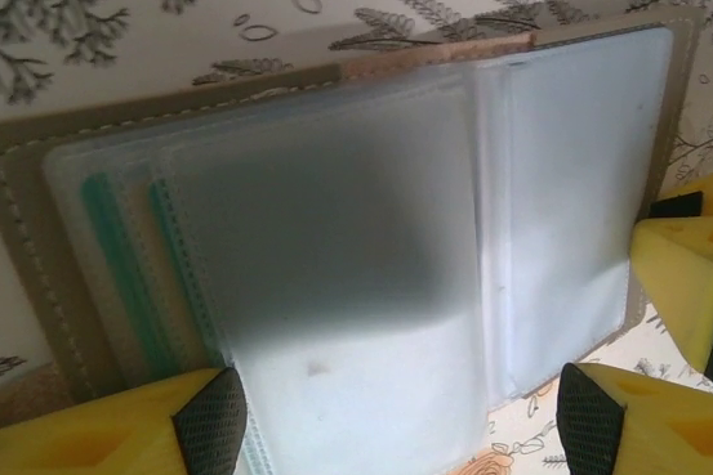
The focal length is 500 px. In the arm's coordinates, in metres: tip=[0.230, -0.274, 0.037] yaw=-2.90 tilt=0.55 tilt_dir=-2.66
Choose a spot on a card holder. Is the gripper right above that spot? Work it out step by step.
Card holder: pixel (359, 268)
Going straight down, the gripper lands at: (356, 341)
Gap right in the image ≈ 0.001 m
Gap up in the image ≈ 0.017 m
Image right, in the arm's axes = (cos(yaw), sin(yaw)) = (cos(-2.90), sin(-2.90)) = (-0.971, -0.239)
Image up, in the arm's axes = (-sin(yaw), cos(yaw)) = (0.239, -0.971)
Move = gap right × image right + gap up × image up = 0.001 × (-0.971, -0.239) + 0.017 × (0.239, -0.971) = (0.003, -0.017) m
New position = tip + move = (0.230, -0.274) + (0.003, -0.017) = (0.233, -0.291) m
Length of the move = √(0.003² + (-0.017)²) = 0.017 m
Lined up (within 0.02 m)? 0.017 < 0.02, so yes
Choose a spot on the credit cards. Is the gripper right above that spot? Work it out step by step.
Credit cards: pixel (129, 273)
Going straight down, the gripper lands at: (356, 341)
Gap right in the image ≈ -0.040 m
Gap up in the image ≈ 0.025 m
Image right, in the arm's axes = (cos(yaw), sin(yaw)) = (cos(-2.90), sin(-2.90)) = (-0.971, -0.239)
Image up, in the arm's axes = (-sin(yaw), cos(yaw)) = (0.239, -0.971)
Move = gap right × image right + gap up × image up = -0.040 × (-0.971, -0.239) + 0.025 × (0.239, -0.971) = (0.045, -0.015) m
New position = tip + move = (0.230, -0.274) + (0.045, -0.015) = (0.275, -0.289) m
Length of the move = √(0.045² + (-0.015)²) = 0.047 m
Lined up (within 0.02 m)? 0.047 ≥ 0.02, so no
